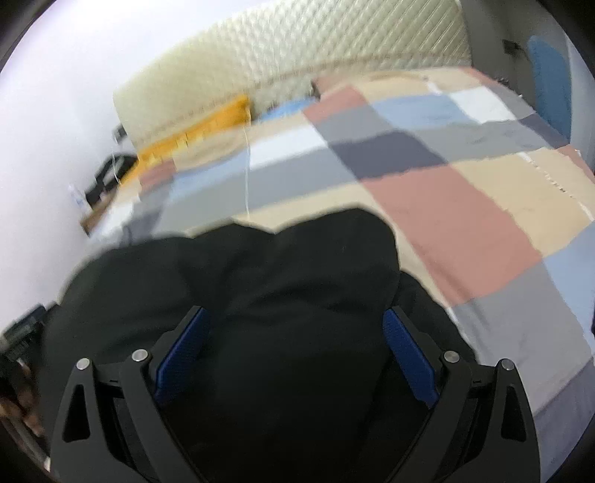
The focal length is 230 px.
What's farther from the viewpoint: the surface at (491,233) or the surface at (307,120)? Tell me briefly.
My answer is the surface at (307,120).
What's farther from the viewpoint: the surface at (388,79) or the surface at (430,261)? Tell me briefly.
My answer is the surface at (388,79).
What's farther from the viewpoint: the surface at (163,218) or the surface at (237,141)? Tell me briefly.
My answer is the surface at (237,141).
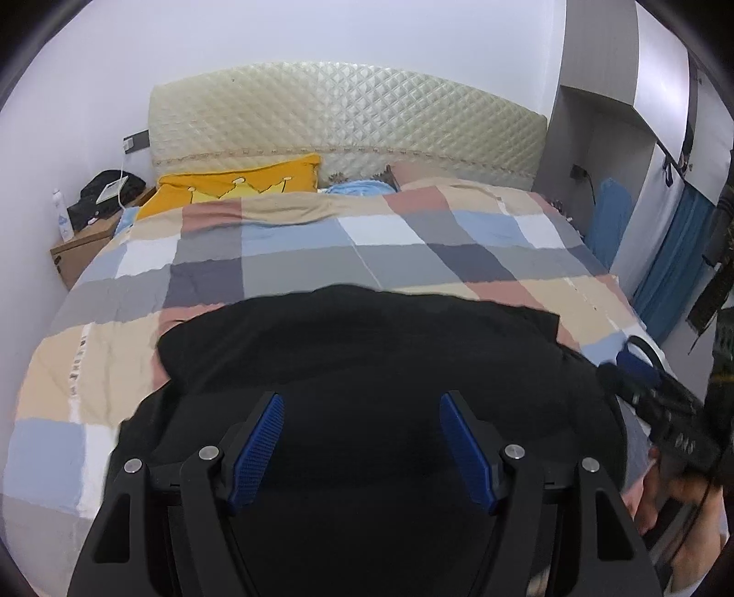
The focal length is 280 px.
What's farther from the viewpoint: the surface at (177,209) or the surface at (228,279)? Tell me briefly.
My answer is the surface at (177,209).
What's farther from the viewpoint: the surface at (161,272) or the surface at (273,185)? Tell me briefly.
My answer is the surface at (273,185).
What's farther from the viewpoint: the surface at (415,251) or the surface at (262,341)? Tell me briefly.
My answer is the surface at (415,251).
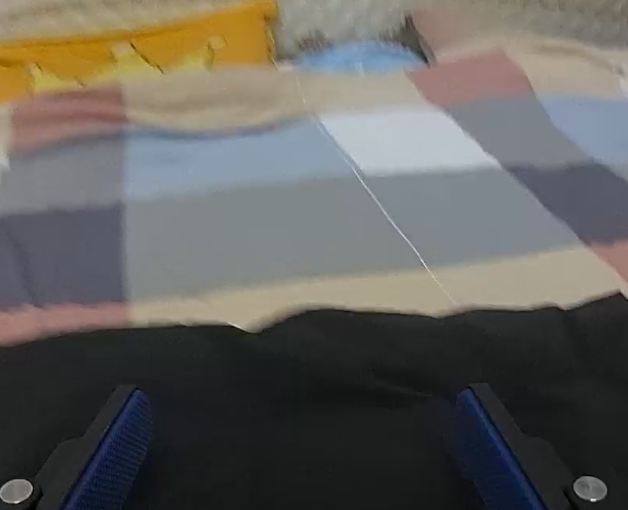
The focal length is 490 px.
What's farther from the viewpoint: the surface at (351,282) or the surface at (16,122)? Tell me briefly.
My answer is the surface at (16,122).
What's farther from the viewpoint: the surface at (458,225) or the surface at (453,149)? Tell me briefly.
My answer is the surface at (453,149).
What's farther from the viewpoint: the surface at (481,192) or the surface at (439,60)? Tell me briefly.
My answer is the surface at (439,60).
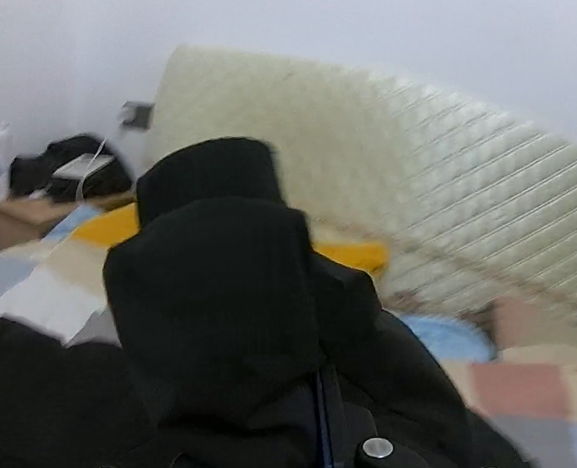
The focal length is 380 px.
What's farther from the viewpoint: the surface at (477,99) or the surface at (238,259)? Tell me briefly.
My answer is the surface at (477,99).
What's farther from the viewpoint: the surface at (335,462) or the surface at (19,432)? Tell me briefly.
My answer is the surface at (19,432).
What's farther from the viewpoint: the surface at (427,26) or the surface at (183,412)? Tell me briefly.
My answer is the surface at (427,26).
